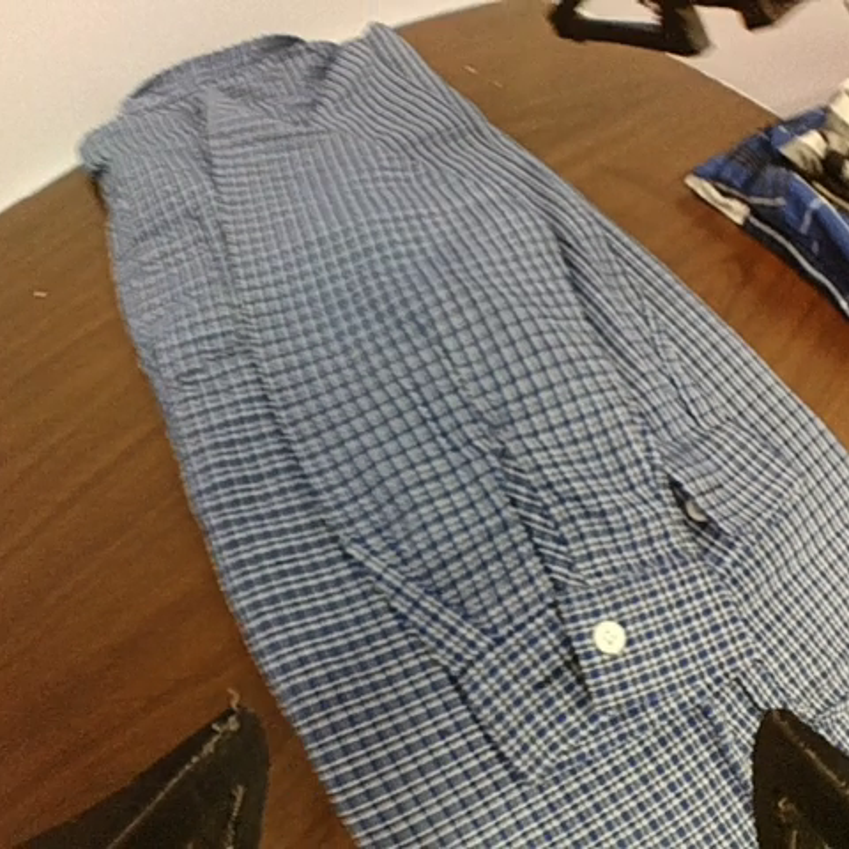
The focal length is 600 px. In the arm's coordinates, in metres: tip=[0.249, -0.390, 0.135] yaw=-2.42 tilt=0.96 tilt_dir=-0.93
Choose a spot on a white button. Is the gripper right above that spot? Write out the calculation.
White button: pixel (611, 637)
Where the gripper would land: (470, 754)
Offset right in the picture ≈ 0.051 m
Offset up in the picture ≈ 0.043 m
Picture right, in the arm's axes = (cos(yaw), sin(yaw)) = (cos(-2.42), sin(-2.42)) = (-0.751, -0.661)
Picture up, in the arm's axes = (-sin(yaw), cos(yaw)) = (0.661, -0.751)
Move = offset right · picture right + offset up · picture up = 0.051 · (-0.751, -0.661) + 0.043 · (0.661, -0.751) = (-0.010, -0.066) m
Target = tip + move = (0.249, -0.390) + (-0.010, -0.066) = (0.239, -0.456) m
Length of the move = √((-0.010)² + (-0.066)²) = 0.067 m
Lined up (within 0.02 m)? 0.067 ≥ 0.02, so no
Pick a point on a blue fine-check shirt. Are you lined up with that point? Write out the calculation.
Blue fine-check shirt: pixel (451, 407)
Where the gripper would land: (470, 754)
Offset right in the picture ≈ -0.014 m
Offset up in the picture ≈ 0.142 m
Picture right, in the arm's axes = (cos(yaw), sin(yaw)) = (cos(-2.42), sin(-2.42)) = (-0.751, -0.661)
Picture up, in the arm's axes = (-sin(yaw), cos(yaw)) = (0.661, -0.751)
Move = offset right · picture right + offset up · picture up = -0.014 · (-0.751, -0.661) + 0.142 · (0.661, -0.751) = (0.104, -0.097) m
Target = tip + move = (0.249, -0.390) + (0.104, -0.097) = (0.353, -0.487) m
Length of the move = √(0.104² + (-0.097)²) = 0.142 m
Lined up (within 0.02 m)? 0.142 ≥ 0.02, so no
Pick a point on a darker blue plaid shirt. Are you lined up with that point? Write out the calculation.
Darker blue plaid shirt: pixel (842, 255)
Where the gripper would land: (470, 754)
Offset right in the picture ≈ 0.227 m
Offset up in the picture ≈ 0.273 m
Picture right, in the arm's axes = (cos(yaw), sin(yaw)) = (cos(-2.42), sin(-2.42)) = (-0.751, -0.661)
Picture up, in the arm's axes = (-sin(yaw), cos(yaw)) = (0.661, -0.751)
Move = offset right · picture right + offset up · picture up = 0.227 · (-0.751, -0.661) + 0.273 · (0.661, -0.751) = (0.010, -0.355) m
Target = tip + move = (0.249, -0.390) + (0.010, -0.355) = (0.259, -0.745) m
Length of the move = √(0.010² + (-0.355)²) = 0.355 m
Lined up (within 0.02 m)? 0.355 ≥ 0.02, so no
